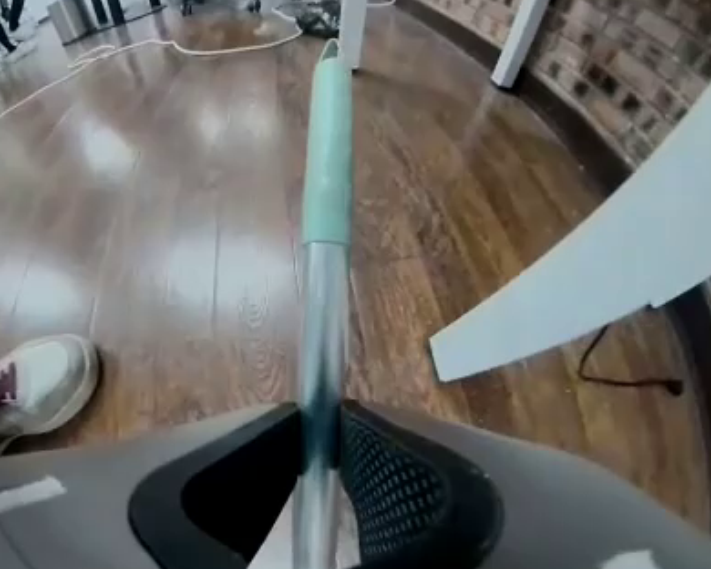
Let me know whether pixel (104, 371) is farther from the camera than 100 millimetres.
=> Yes
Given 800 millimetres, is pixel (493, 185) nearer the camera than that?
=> Yes
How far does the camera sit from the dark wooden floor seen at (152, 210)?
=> About 334 millimetres
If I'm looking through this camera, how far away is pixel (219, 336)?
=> About 281 millimetres
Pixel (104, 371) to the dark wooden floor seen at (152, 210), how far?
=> About 237 millimetres
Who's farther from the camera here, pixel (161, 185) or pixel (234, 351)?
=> Pixel (161, 185)
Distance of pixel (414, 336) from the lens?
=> About 319 millimetres
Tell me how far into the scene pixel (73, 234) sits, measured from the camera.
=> About 292 millimetres
